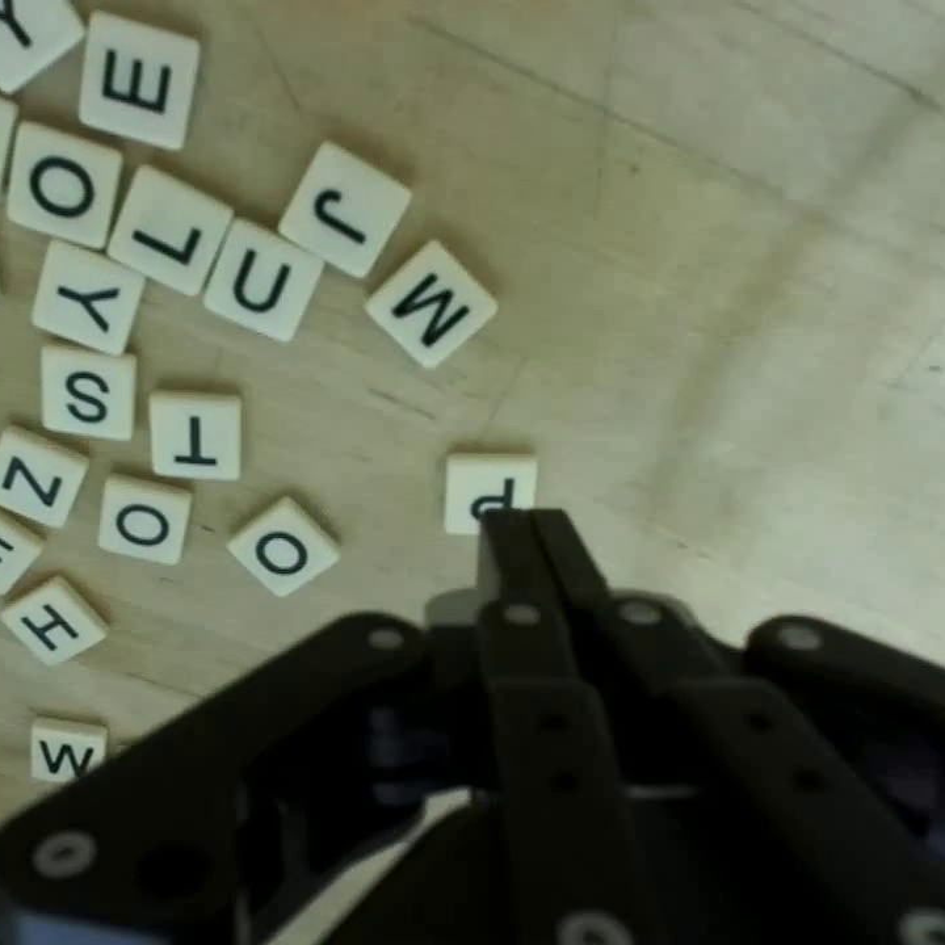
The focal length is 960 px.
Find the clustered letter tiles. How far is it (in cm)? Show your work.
Location: (88, 394)
Endpoints: (40, 388), (134, 399)
Apparent size = sqrt((134 - 40)^2 + (399 - 388)^2) = 95 px
Real size ≈ 1.9 cm
Depth = focal length * real size / apparent size = 960 * 1.9 / 95 = 19.2 cm
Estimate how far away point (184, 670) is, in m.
0.24
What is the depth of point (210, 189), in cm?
17.8
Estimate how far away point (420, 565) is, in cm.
21.8
